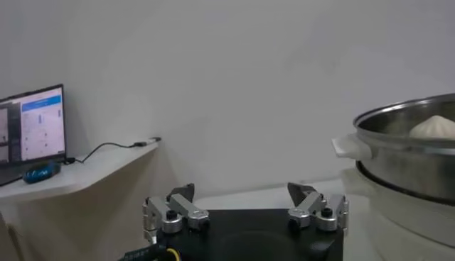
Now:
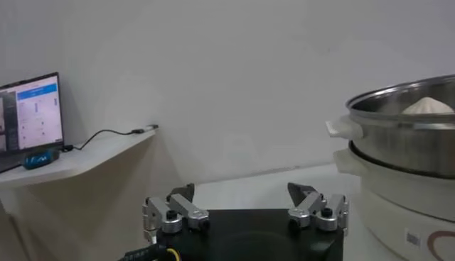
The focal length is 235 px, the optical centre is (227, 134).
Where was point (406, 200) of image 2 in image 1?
[418, 226]
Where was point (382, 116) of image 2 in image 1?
[390, 138]
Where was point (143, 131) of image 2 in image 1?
[145, 144]
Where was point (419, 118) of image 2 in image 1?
[429, 142]
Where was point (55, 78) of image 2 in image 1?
[59, 90]
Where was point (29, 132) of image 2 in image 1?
[32, 143]
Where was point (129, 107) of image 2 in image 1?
[132, 119]
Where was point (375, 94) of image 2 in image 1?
[382, 111]
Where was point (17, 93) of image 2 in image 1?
[22, 104]
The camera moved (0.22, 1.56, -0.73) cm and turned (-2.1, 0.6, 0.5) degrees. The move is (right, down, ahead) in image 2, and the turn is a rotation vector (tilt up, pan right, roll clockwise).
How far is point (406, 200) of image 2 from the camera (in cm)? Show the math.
Same point in image 1: (418, 226)
Lens distortion: small
With the camera's turn undone = (418, 226) rotated by (2.1, -0.6, -0.5) degrees = (412, 214)
Shift in y = 214 - 200 = 14 px
Pixels from centre = 214 - 134 = 80 px
Depth = (focal length * move down - pixels from centre * move ahead) / shift = (235 * 1.56 - 80 * (-0.73)) / 14 = (366.6 - (-58.4)) / 14 = 425 / 14 = 30.4 cm
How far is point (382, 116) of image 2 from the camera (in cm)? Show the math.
Same point in image 1: (390, 138)
Lens distortion: small
With the camera's turn undone = (390, 138) rotated by (2.1, -0.6, -0.5) degrees = (386, 128)
Shift in y = 128 - 116 = 12 px
Pixels from centre = 128 - 134 = -6 px
Depth = (focal length * move down - pixels from centre * move ahead) / shift = (235 * 1.56 - (-6) * (-0.73)) / 12 = (366.6 - 4.38) / 12 = 362.22 / 12 = 30.2 cm
